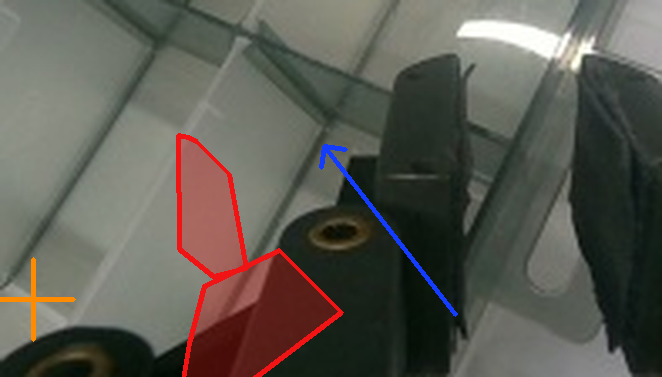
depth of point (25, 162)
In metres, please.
0.161 m
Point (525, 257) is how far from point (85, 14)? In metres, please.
0.100 m
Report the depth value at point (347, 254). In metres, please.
0.069 m
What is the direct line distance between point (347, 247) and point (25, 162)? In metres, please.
0.111 m
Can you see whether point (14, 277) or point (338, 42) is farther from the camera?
point (14, 277)
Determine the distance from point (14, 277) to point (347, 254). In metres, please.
0.125 m
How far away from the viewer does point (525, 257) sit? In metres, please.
0.136 m
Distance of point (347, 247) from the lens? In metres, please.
0.070 m
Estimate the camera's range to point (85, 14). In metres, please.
0.154 m
